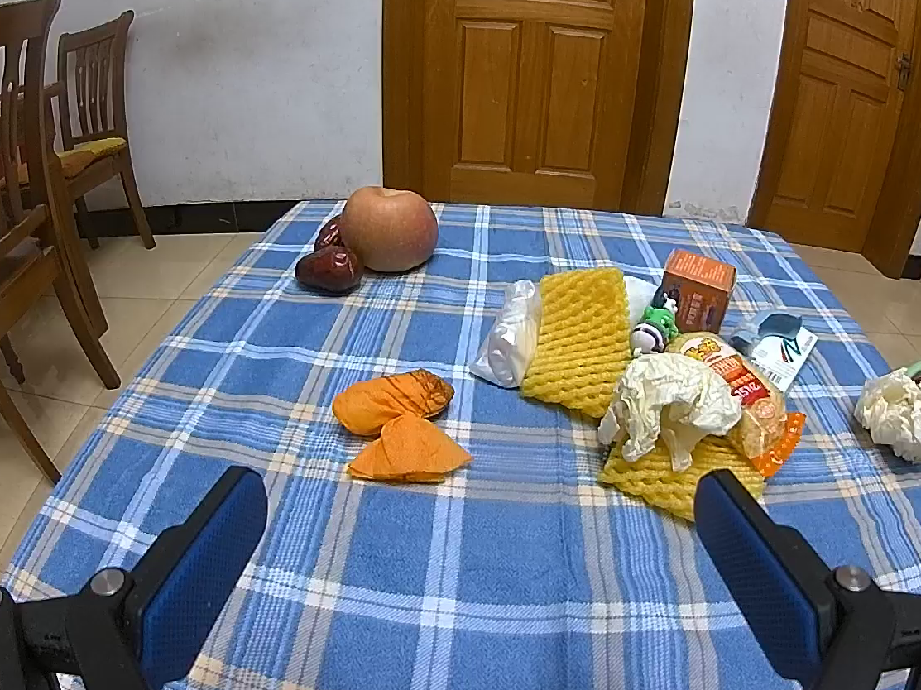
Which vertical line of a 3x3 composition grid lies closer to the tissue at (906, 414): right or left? right
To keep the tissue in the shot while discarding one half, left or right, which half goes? left
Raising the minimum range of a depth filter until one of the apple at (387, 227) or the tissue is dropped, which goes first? the tissue
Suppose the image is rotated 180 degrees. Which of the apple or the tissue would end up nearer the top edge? the tissue
